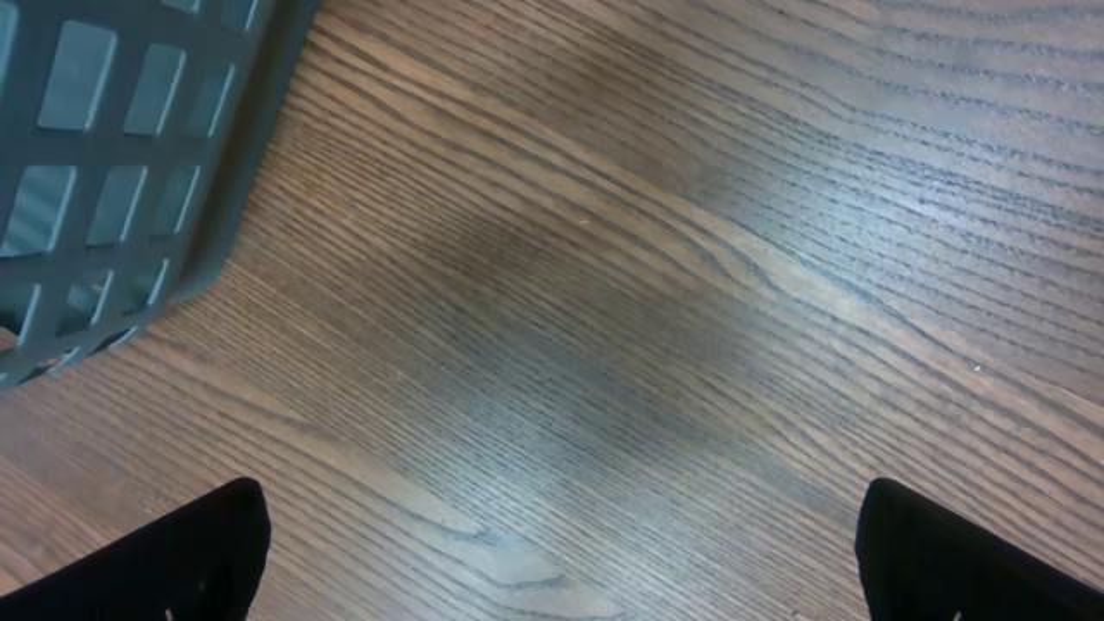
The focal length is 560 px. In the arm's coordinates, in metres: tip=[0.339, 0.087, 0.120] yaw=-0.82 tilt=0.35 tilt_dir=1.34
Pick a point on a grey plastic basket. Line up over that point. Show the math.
Grey plastic basket: at (144, 80)
Where the gripper would land: (618, 345)
Gap right in the image ≈ -0.133 m
Gap up in the image ≈ 0.088 m
Image right, in the arm's axes = (cos(yaw), sin(yaw)) = (cos(-0.82), sin(-0.82)) = (0.682, -0.731)
Image up, in the arm's axes = (-sin(yaw), cos(yaw)) = (0.731, 0.682)
Move = gap right × image right + gap up × image up = -0.133 × (0.682, -0.731) + 0.088 × (0.731, 0.682) = (-0.026, 0.157) m
New position = tip + move = (0.339, 0.087) + (-0.026, 0.157) = (0.313, 0.244) m
Distance to move = √((-0.026)² + 0.157²) = 0.159 m
Lined up to begin with (within 0.02 m)? 0.159 ≥ 0.02, so no
